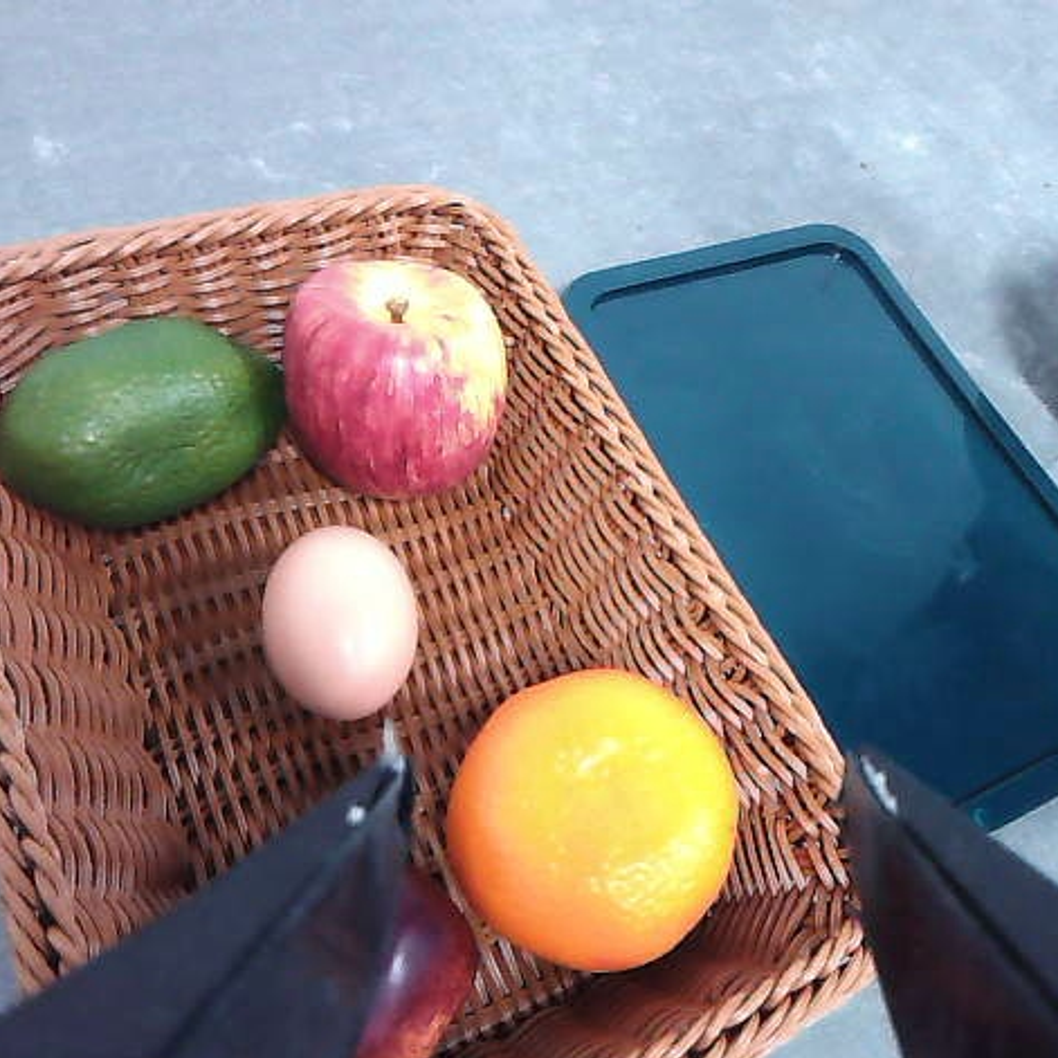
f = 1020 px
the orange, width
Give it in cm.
Roughly 7.5 centimeters

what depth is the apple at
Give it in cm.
Roughly 30.2 centimeters

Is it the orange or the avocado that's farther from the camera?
The avocado

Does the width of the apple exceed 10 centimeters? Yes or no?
No

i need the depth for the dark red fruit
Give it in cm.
Roughly 23.1 centimeters

